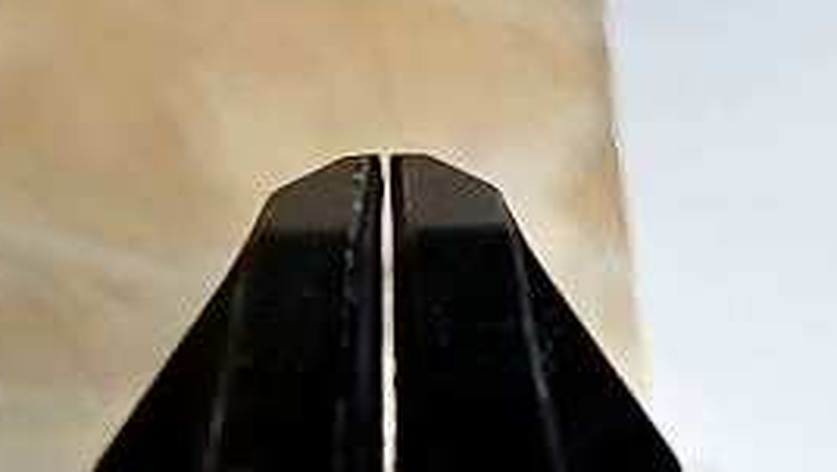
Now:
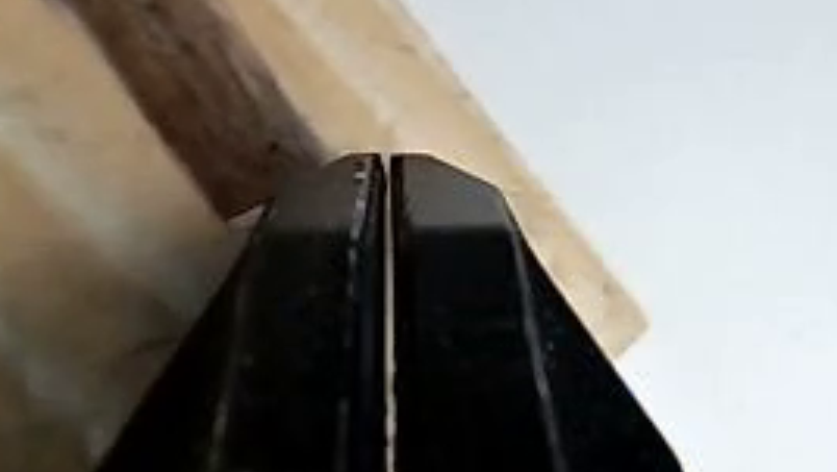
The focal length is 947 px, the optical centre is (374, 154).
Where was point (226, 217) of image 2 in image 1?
hidden
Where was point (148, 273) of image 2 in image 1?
hidden
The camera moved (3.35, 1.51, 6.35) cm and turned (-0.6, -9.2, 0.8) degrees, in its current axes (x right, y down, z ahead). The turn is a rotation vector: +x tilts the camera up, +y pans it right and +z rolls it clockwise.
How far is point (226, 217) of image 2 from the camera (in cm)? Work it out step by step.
In image 1: hidden, so can't triangulate
Depth by eye ≈ 10.7 cm
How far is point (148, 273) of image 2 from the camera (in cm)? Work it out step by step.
In image 1: hidden, so can't triangulate
Depth by eye ≈ 9.9 cm
